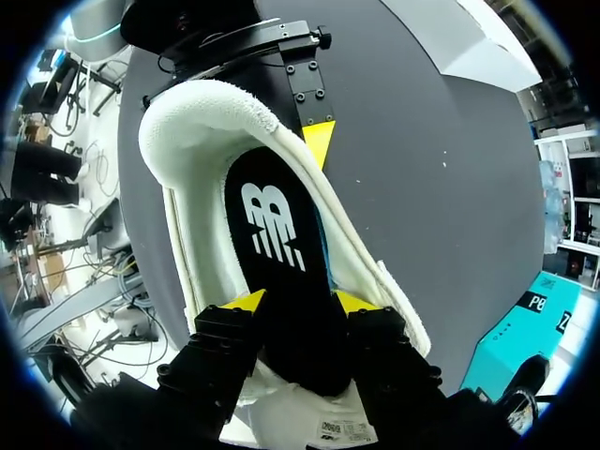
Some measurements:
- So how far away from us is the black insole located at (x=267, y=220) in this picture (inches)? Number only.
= 4.3
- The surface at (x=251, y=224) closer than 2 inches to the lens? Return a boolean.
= false
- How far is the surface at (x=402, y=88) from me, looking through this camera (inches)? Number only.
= 6.0
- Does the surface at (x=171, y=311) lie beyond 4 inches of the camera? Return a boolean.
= true
